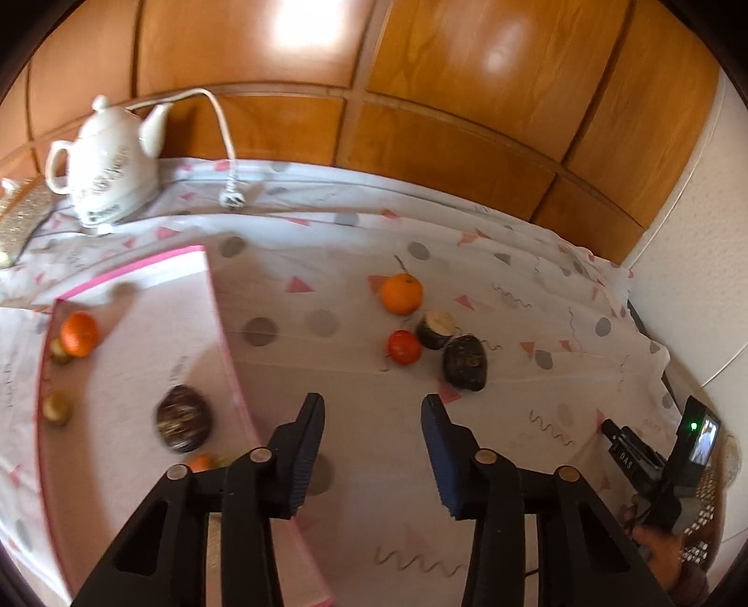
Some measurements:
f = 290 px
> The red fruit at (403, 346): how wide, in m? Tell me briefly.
A grasp on the red fruit at (403, 346) requires a jaw opening of about 0.030 m.
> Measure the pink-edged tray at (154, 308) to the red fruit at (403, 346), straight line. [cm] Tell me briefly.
Between the pink-edged tray at (154, 308) and the red fruit at (403, 346), the distance is 22.5 cm.
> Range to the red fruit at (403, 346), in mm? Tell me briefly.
The camera is separated from the red fruit at (403, 346) by 230 mm.
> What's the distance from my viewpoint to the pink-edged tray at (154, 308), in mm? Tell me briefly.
From where the picture was taken, the pink-edged tray at (154, 308) is about 205 mm away.
